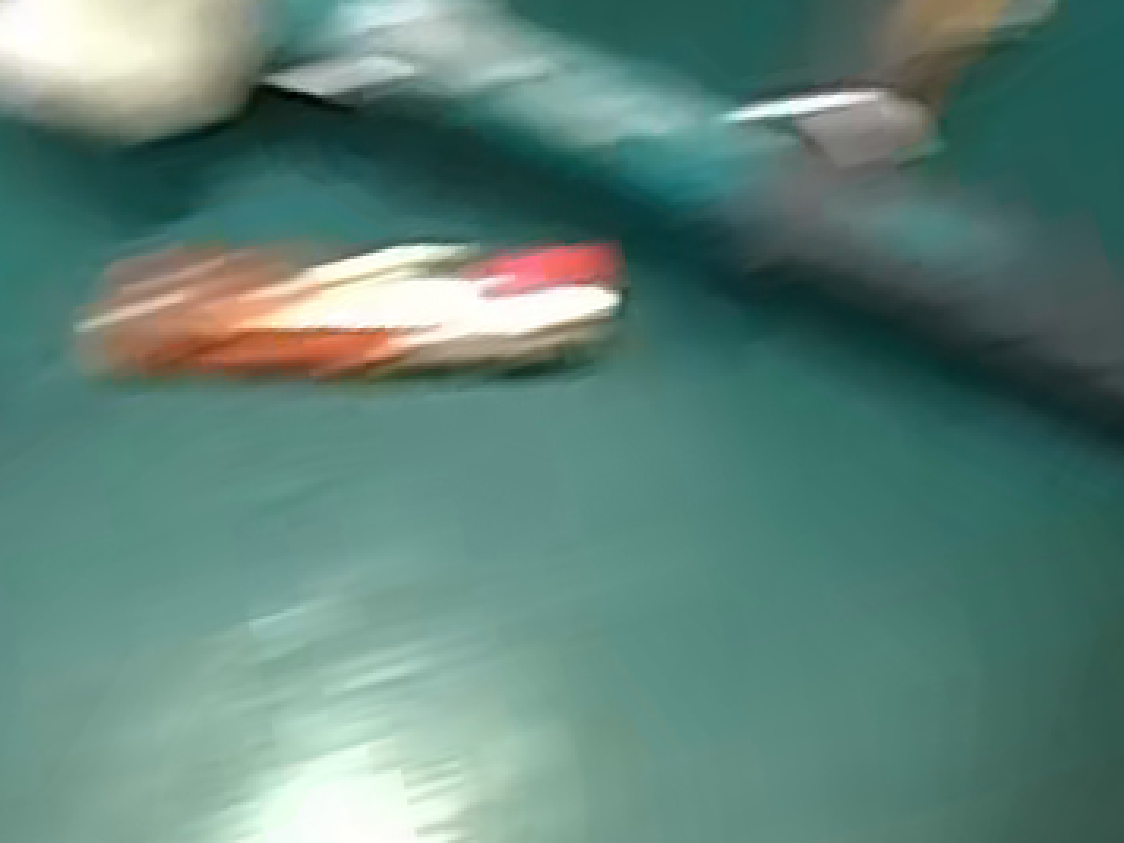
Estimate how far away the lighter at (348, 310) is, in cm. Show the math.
Edge pixels: (82, 313), (620, 310)
Physical size ≈ 10.1 cm
Size in pixels = √((620 − 82)² + (313 − 310)²) = 538 px
Focal length ≈ 2150 px
Depth = focal length × physical size ÷ size in pixels = 2150 × 10.1 ÷ 538 = 40.4 cm
